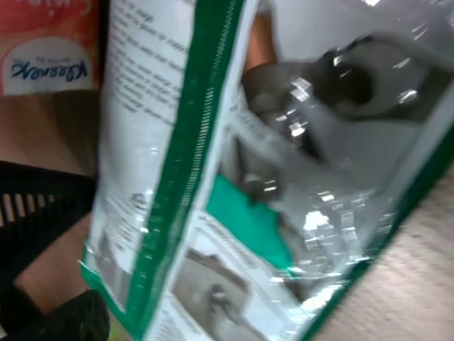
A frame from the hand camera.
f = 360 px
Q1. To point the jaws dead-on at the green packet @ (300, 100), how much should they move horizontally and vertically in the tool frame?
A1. right: 6 millimeters, then up: 52 millimeters

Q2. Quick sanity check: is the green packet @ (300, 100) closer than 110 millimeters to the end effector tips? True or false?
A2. true

